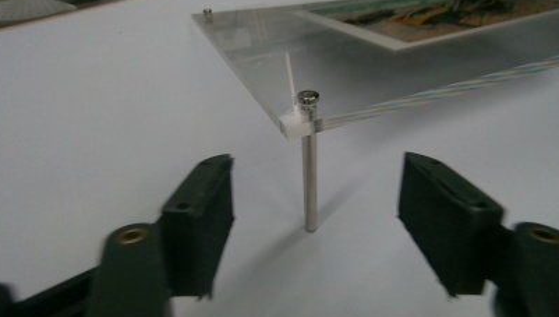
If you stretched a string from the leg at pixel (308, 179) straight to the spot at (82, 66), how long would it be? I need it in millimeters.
221 mm.
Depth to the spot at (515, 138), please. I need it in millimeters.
190 mm.
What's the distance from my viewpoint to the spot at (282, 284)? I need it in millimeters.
133 mm.
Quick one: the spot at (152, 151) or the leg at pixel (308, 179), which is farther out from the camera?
The spot at (152, 151).
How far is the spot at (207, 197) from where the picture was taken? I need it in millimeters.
74 mm.
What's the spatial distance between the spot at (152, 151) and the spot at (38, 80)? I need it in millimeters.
129 mm.
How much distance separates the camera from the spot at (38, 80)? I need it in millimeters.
232 mm.
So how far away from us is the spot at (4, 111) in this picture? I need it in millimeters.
209 mm.
